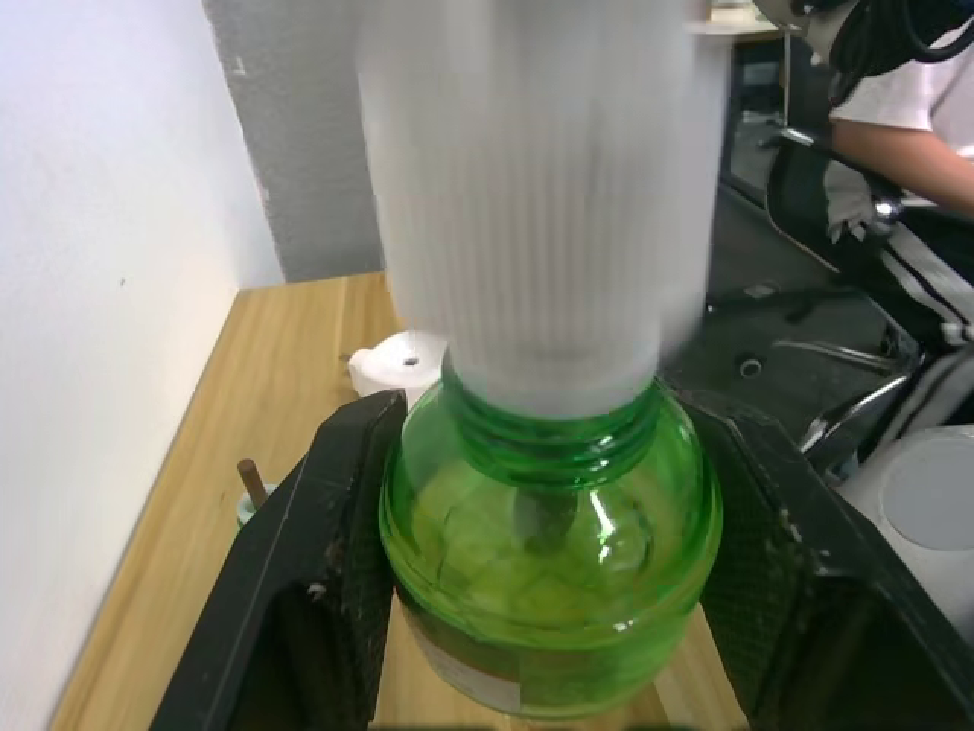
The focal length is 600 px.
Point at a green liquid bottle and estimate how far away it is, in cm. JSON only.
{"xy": [576, 608], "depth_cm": 6.4}
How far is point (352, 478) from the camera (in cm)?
6.8
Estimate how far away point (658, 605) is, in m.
0.066
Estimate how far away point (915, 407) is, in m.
0.847
